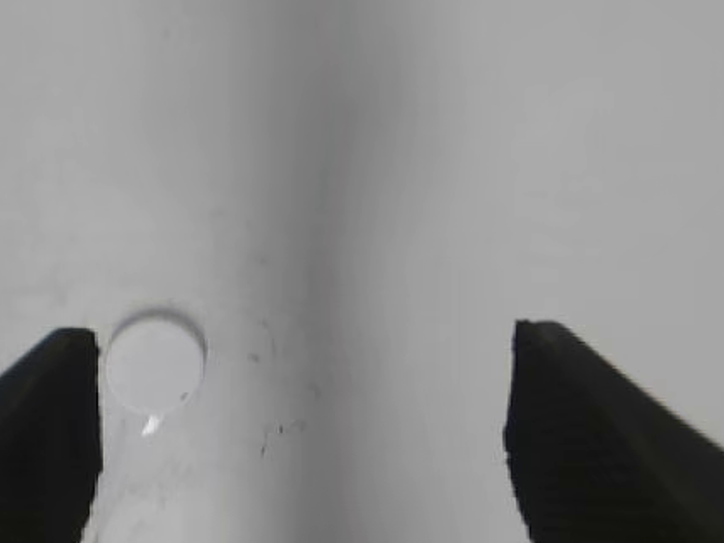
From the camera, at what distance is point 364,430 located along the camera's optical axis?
1.135 ft

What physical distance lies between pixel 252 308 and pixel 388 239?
61 millimetres

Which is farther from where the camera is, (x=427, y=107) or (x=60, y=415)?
(x=427, y=107)

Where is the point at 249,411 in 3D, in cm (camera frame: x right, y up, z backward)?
(-4.5, -5.6, -33.7)

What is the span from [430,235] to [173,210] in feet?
0.341

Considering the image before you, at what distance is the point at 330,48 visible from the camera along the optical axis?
1.060 feet

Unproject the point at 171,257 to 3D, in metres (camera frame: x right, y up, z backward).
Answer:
(-0.075, 0.005, -0.323)

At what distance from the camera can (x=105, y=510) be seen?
333mm

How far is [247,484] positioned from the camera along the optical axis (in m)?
0.341

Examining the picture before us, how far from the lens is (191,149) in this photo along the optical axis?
319mm

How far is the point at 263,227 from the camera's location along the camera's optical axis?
0.328 metres

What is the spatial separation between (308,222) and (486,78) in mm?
93

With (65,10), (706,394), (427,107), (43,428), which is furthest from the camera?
(706,394)

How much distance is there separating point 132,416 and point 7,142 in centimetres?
11.7

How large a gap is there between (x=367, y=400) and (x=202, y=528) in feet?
0.275

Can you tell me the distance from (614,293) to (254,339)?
0.151 m

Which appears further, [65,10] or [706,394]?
[706,394]

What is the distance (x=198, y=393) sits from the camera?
332mm

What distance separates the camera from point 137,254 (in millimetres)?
321

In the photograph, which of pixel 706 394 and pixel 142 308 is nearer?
pixel 142 308

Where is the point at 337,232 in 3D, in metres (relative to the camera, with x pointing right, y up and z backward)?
(-0.010, 0.016, -0.333)

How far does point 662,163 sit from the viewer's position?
1.155ft

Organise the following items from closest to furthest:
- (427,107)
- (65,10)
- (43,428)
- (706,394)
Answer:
(43,428), (65,10), (427,107), (706,394)
